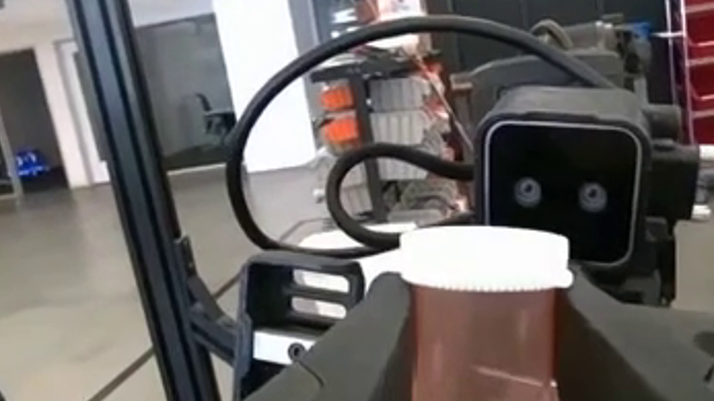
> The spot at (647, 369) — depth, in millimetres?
69 mm
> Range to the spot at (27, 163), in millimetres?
5591 mm
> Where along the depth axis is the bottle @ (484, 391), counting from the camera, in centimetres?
9.7 cm
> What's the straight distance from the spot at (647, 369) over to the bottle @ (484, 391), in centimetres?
3.2 cm
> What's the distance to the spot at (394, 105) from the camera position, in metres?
2.595 m
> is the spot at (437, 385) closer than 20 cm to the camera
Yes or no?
Yes
